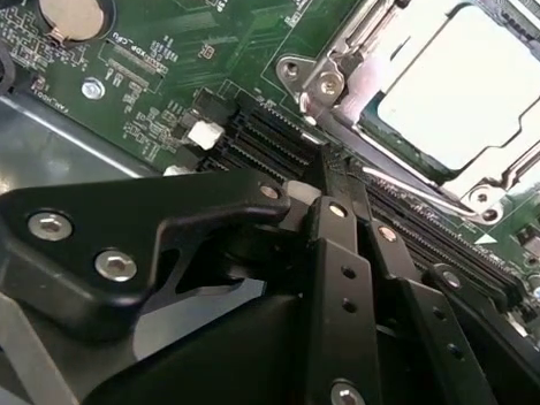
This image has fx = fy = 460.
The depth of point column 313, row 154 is 164 mm.
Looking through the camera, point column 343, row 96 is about 147 mm away.
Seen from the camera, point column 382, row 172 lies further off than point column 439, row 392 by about 95 mm.
